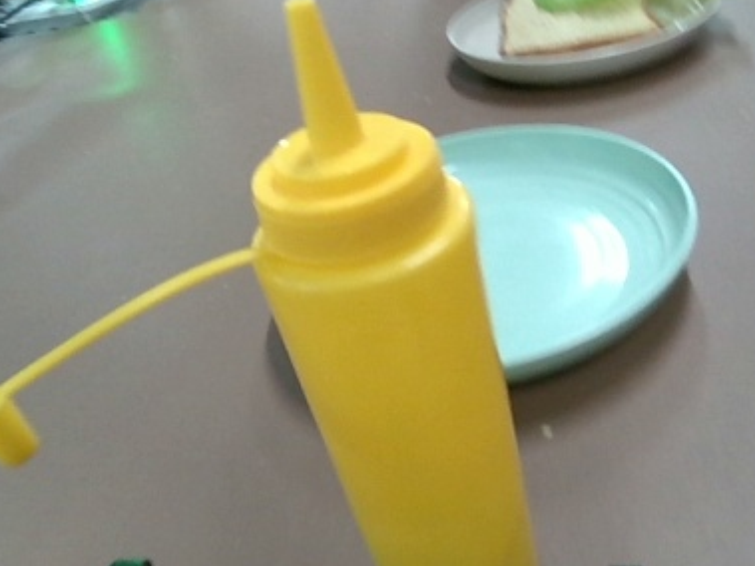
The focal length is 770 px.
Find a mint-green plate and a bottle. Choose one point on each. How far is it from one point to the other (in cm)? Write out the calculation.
Mint-green plate: pixel (586, 214), depth ≈ 38.5 cm
Bottle: pixel (365, 250), depth ≈ 14.0 cm
Offset in the image plane ≈ 9.3 cm
Depth offset = 38.5 - 14.0 = 24.5 cm
Straight-line distance = √(offset in the image plane² + depth offset²) = √(9.3² + 24.5²) = 26.2 cm
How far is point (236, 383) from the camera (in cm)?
34.2
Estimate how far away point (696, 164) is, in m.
0.413
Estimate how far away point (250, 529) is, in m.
0.275
